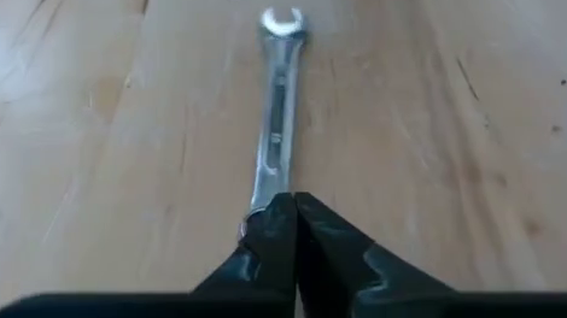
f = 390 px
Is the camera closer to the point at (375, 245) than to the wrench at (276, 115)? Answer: Yes.
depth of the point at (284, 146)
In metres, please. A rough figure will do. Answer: The point at (284, 146) sits about 0.13 m away.
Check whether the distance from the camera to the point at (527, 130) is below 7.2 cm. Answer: No.
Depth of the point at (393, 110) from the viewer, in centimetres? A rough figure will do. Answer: Its depth is about 14 cm.
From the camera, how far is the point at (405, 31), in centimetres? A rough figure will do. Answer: Roughly 17 cm.
